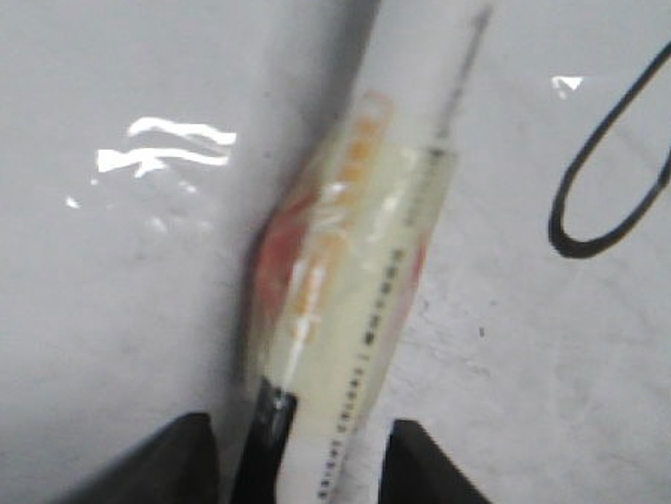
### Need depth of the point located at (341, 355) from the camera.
Around 0.105 m

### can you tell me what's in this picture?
it's a blurry close-up of a long, pale object with orange and black markings on a shiny light grey surface, with dark gripper tips at the bottom and a thin black loop on the right.

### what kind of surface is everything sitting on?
a shiny, light grey surface

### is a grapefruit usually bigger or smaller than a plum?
bigger

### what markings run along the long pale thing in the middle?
orange marks and a row of small black ones

